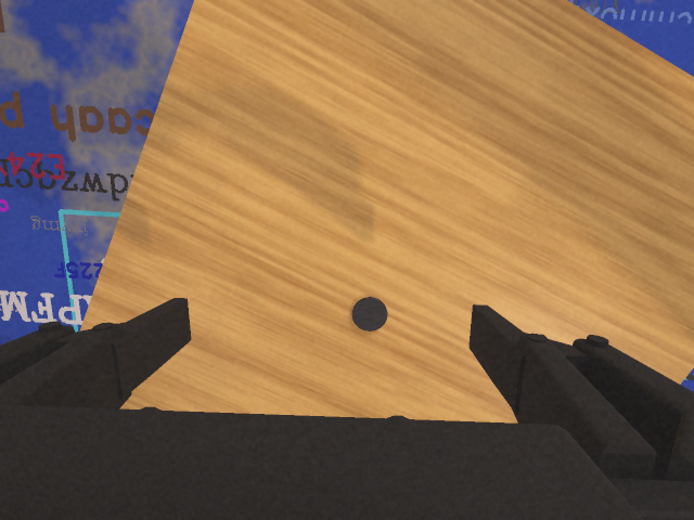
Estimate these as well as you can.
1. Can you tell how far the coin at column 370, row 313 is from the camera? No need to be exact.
7 in.
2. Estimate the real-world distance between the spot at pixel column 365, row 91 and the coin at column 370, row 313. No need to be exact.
4 in.
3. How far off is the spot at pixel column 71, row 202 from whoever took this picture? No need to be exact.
6 in.
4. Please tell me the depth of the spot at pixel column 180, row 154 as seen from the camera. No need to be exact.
6 in.
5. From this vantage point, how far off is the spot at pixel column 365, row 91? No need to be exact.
6 in.
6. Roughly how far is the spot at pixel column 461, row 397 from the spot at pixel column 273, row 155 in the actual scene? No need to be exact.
6 in.
